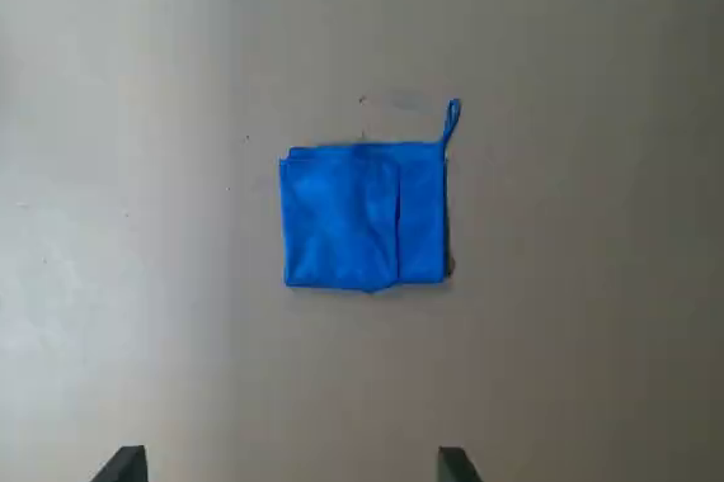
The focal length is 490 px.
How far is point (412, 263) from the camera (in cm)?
51.6
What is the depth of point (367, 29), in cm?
48.3
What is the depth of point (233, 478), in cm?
58.2
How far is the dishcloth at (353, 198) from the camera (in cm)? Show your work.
Actual span ≈ 17.1 cm
Endpoints: (281, 202), (446, 194)
Apparent span = √((446 − 281)² + (202 − 194)²) = 165 px
Depth = focal length × actual span ÷ apparent span = 490 × 17.1 ÷ 165 = 50.8 cm
